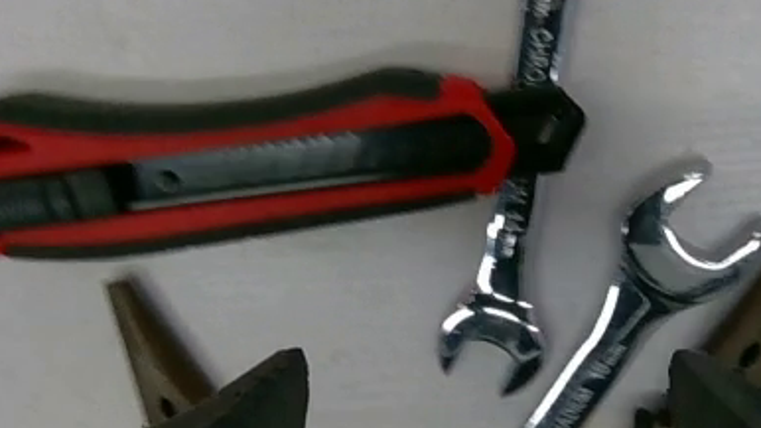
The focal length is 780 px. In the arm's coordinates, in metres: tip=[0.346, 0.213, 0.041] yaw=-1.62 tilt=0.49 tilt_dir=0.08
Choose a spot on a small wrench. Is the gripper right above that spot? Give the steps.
Small wrench: pixel (665, 277)
Where the gripper would land: (501, 272)
Gap right in the image ≈ 0.041 m
Gap up in the image ≈ -0.001 m
Image right, in the arm's axes = (cos(yaw), sin(yaw)) = (cos(-1.62), sin(-1.62)) = (-0.049, -0.999)
Image up, in the arm's axes = (-sin(yaw), cos(yaw)) = (0.999, -0.049)
Move = gap right × image right + gap up × image up = 0.041 × (-0.049, -0.999) + (-0.001) × (0.999, -0.049) = (-0.003, -0.041) m
New position = tip + move = (0.346, 0.213) + (-0.003, -0.041) = (0.343, 0.172) m
Length of the move = √((-0.003)² + (-0.041)²) = 0.041 m
Lined up (within 0.02 m)? 0.041 ≥ 0.02, so no
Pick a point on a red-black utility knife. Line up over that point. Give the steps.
Red-black utility knife: pixel (34, 176)
Where the gripper would land: (501, 272)
Gap right in the image ≈ -0.107 m
Gap up in the image ≈ 0.029 m
Image right, in the arm's axes = (cos(yaw), sin(yaw)) = (cos(-1.62), sin(-1.62)) = (-0.049, -0.999)
Image up, in the arm's axes = (-sin(yaw), cos(yaw)) = (0.999, -0.049)
Move = gap right × image right + gap up × image up = -0.107 × (-0.049, -0.999) + 0.029 × (0.999, -0.049) = (0.034, 0.105) m
New position = tip + move = (0.346, 0.213) + (0.034, 0.105) = (0.380, 0.318) m
Length of the move = √(0.034² + 0.105²) = 0.110 m
Already lined up (within 0.02 m)? 0.110 ≥ 0.02, so no
